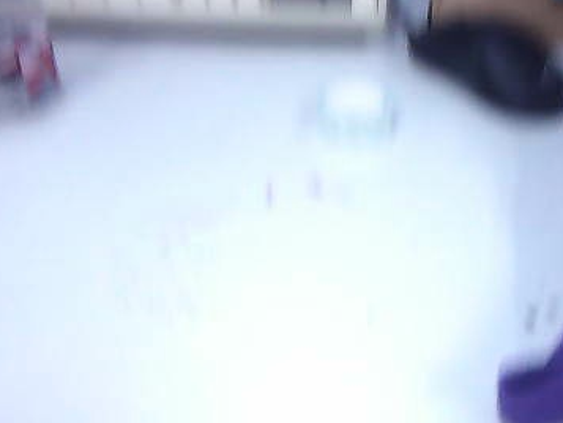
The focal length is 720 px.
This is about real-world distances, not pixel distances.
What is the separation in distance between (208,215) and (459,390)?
160 mm

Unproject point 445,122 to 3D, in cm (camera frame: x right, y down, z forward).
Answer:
(10.1, -5.5, 43.5)

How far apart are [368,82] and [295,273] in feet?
0.636

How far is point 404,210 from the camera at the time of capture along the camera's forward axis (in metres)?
0.367

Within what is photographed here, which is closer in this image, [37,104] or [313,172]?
[313,172]

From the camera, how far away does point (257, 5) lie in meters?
0.509

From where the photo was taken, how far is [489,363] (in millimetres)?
282

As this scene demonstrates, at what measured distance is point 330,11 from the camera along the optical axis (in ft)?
1.644

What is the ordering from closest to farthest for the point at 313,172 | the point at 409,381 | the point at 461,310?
1. the point at 409,381
2. the point at 461,310
3. the point at 313,172

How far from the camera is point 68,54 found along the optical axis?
1.732 ft

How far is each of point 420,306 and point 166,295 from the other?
0.369ft

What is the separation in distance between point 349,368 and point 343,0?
309mm

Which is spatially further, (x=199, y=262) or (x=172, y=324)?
(x=199, y=262)

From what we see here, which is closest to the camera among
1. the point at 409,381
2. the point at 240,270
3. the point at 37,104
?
the point at 409,381

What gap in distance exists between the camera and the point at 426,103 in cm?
45.5

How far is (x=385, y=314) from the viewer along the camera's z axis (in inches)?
12.15

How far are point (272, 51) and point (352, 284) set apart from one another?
250mm

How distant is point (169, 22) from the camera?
1.721 ft

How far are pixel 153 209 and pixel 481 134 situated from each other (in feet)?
0.639

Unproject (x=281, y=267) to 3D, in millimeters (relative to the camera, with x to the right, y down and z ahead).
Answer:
(0, 26, 338)

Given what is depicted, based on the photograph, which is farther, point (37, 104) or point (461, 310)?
point (37, 104)

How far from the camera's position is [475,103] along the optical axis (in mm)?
452

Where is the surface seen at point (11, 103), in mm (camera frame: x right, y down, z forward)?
(-157, -64, 451)
